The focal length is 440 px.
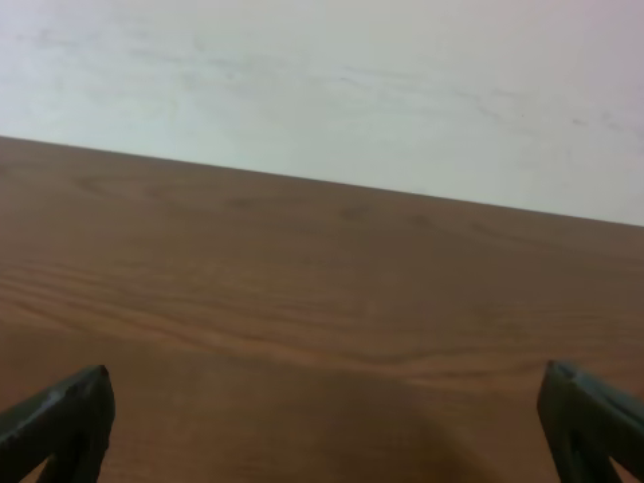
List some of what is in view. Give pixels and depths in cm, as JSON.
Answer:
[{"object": "pale wall", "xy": [326, 81], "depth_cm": 55.6}]

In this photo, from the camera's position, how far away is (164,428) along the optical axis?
0.265 m

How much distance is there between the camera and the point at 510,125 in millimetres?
558

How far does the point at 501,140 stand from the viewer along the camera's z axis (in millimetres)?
568

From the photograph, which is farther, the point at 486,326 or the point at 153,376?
the point at 486,326

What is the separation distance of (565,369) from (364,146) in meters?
0.528

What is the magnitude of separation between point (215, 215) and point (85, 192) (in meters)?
0.158

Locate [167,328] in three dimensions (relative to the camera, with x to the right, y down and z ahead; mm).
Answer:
(-120, 67, 338)

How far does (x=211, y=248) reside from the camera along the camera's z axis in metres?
0.439

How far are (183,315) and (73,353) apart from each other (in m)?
0.080

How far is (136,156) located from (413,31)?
40.5 centimetres

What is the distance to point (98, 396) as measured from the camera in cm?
9.0

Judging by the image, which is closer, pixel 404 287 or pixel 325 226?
pixel 404 287

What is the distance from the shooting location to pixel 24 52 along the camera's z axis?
0.581 metres

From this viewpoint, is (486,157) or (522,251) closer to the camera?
(522,251)

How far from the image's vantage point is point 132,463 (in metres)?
0.245

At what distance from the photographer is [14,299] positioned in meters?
0.343

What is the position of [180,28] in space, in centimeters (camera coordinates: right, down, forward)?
(-17.8, -26.8, 54.4)
